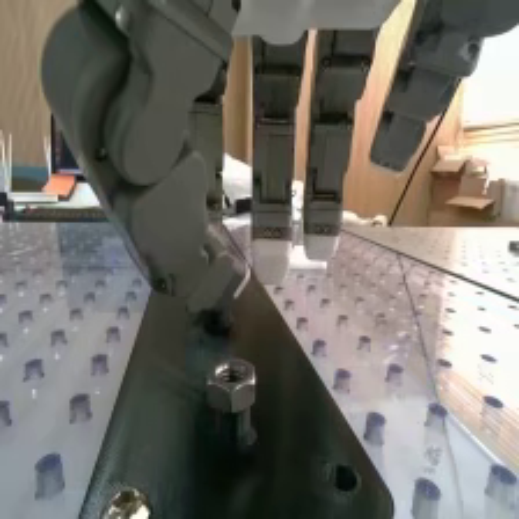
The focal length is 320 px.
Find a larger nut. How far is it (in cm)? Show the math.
Position in the image: (230, 385)
Edges: (207, 385), (253, 385)
Size in the image = 253 - 207 = 46 px
Actual size ≈ 1.2 cm
Depth = focal length × actual size / size in the image = 320 × 1.2 / 46 = 8.3 cm
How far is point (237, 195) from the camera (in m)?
1.19
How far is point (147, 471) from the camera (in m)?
0.08
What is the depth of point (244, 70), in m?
2.73
